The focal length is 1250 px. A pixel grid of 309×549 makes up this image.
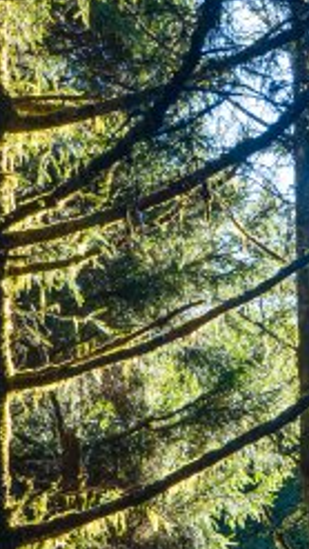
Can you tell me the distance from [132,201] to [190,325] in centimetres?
70

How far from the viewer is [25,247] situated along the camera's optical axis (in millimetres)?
6923

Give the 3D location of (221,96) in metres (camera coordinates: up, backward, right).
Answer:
(0.80, -5.61, 0.30)

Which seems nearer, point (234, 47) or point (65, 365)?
point (234, 47)

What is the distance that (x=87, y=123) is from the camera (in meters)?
6.96

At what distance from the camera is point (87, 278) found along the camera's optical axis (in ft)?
35.1

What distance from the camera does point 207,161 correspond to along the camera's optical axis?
230 inches

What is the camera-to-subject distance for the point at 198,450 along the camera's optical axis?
389 inches

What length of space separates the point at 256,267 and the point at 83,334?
71.7 inches

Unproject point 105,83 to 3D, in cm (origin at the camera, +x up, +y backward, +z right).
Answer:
(103, -677, -26)

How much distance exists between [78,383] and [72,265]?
2.36 m

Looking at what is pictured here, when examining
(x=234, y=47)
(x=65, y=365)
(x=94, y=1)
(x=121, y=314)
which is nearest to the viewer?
(x=234, y=47)

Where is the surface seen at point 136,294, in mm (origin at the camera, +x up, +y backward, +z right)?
(-164, -10285, -144)

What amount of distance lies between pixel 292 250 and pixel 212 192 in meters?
4.43

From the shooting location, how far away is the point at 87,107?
6.19 metres

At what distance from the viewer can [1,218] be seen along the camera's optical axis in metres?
6.12

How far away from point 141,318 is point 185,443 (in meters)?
1.10

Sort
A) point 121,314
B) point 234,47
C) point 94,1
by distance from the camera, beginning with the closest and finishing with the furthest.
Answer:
point 234,47 < point 94,1 < point 121,314

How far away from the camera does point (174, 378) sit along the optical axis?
435 inches

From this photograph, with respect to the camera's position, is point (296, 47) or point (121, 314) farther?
point (121, 314)

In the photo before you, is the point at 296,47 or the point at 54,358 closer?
the point at 296,47

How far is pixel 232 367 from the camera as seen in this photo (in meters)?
10.2

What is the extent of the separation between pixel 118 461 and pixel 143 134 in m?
6.08
